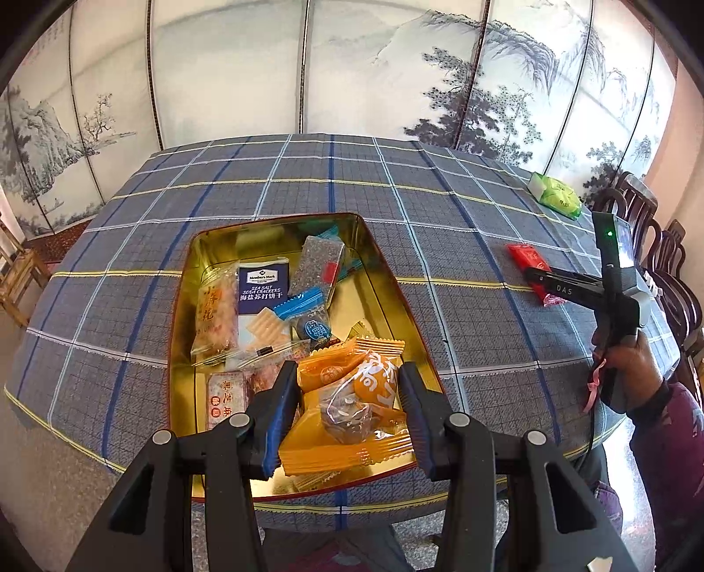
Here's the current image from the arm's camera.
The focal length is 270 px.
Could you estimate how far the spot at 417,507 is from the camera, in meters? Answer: 0.153 m.
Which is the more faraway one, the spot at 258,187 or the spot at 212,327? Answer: The spot at 258,187.
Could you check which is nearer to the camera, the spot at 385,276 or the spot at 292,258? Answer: The spot at 385,276.
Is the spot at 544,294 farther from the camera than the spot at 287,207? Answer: No.
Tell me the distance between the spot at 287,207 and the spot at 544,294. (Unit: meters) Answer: 0.361 m.
